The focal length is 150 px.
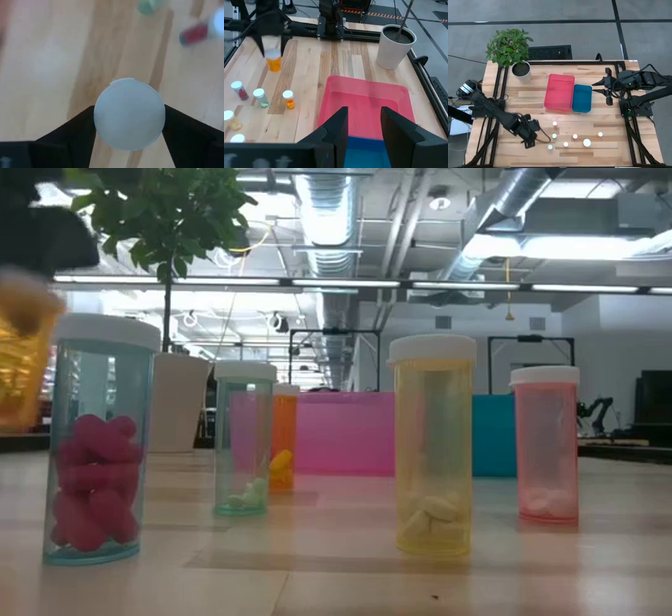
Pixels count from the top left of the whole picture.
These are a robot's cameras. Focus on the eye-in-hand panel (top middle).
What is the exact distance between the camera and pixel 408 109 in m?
0.44

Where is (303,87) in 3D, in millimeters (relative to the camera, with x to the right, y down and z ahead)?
(-112, 13, 539)

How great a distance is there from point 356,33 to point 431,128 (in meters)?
0.62

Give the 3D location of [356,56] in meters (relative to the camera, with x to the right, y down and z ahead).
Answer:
(0.098, -0.127, 0.704)

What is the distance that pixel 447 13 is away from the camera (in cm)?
377.9

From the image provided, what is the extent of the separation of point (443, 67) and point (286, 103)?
2566 mm

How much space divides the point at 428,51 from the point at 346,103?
260.1 cm

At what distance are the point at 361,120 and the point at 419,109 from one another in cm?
23.2

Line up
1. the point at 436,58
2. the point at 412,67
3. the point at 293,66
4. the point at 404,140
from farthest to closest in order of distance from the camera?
1. the point at 436,58
2. the point at 412,67
3. the point at 293,66
4. the point at 404,140

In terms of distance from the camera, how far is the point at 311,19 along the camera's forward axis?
0.95 metres

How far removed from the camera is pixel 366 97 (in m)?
0.53

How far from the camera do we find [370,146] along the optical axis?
373 millimetres

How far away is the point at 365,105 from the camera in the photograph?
50.1cm

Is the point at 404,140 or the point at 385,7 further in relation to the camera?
the point at 385,7

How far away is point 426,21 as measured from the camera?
330.6cm

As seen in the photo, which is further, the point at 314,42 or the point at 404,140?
the point at 314,42

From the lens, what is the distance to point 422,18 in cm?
343.2

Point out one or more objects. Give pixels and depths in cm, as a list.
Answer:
- white-capped amber bottle (274, 59): 46.6 cm
